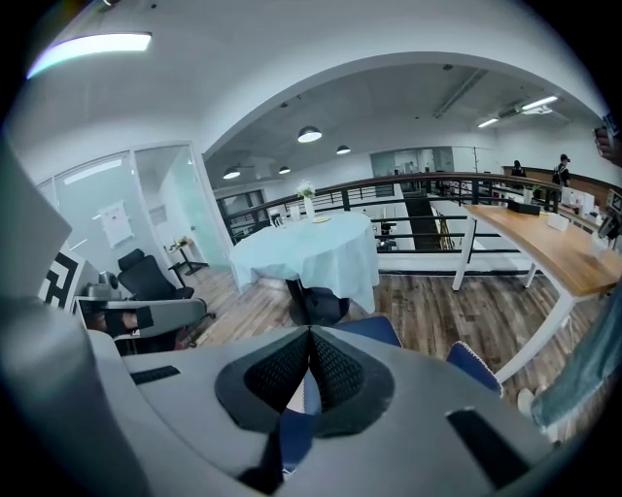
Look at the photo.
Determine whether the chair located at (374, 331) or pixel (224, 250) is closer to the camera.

The chair located at (374, 331)

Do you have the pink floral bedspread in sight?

No

